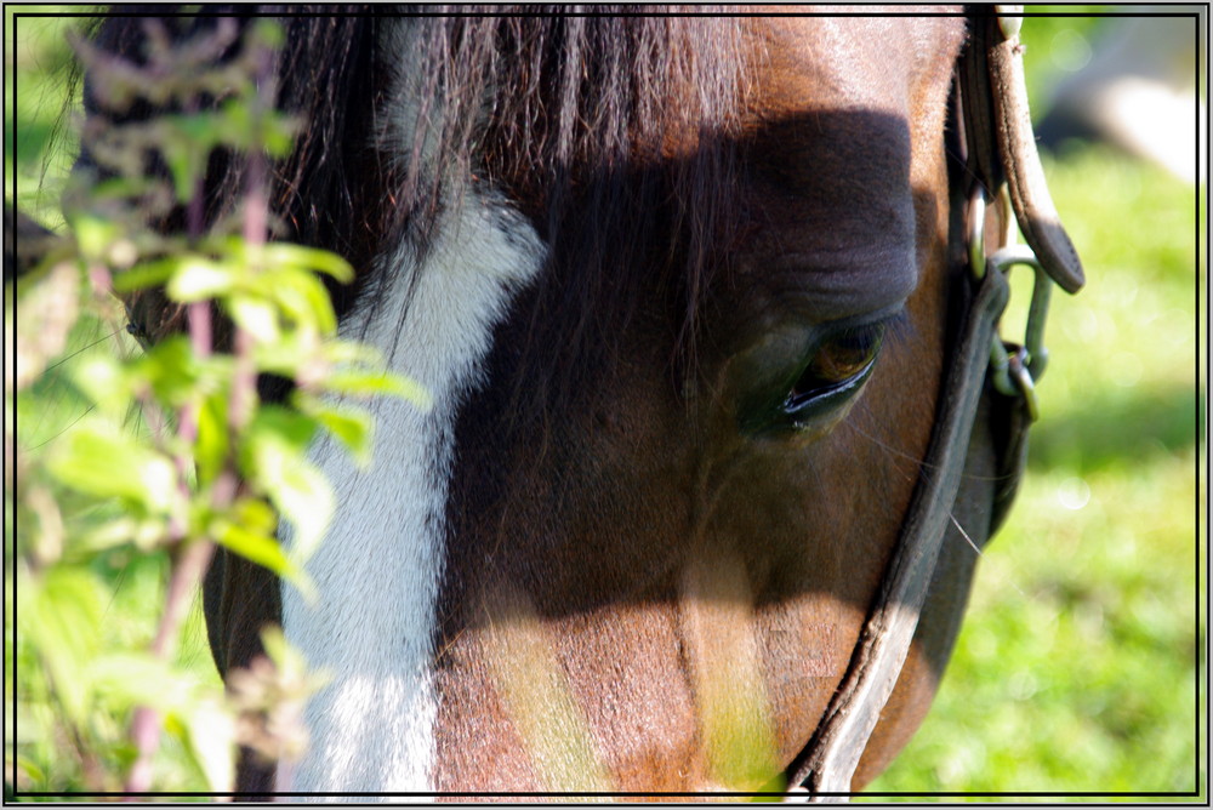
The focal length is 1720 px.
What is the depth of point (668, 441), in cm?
44.6
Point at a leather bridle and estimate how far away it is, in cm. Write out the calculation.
Location: (964, 376)
Opposite edges: (843, 794), (1019, 12)
Apparent span = √((1019 − 843)² + (794 − 12)²) = 802 px
Actual span ≈ 24.7 cm
Distance from the camera = focal length × actual span / apparent span = 1720 × 24.7 / 802 = 53.0 cm
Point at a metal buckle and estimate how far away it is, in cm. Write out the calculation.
Location: (1007, 354)
Opposite edges: (980, 187), (1034, 420)
Apparent span = √((1034 − 980)² + (420 − 187)²) = 239 px
Actual span ≈ 7.9 cm
Distance from the camera = focal length × actual span / apparent span = 1720 × 7.9 / 239 = 56.9 cm
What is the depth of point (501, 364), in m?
0.43
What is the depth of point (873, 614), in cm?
52.4
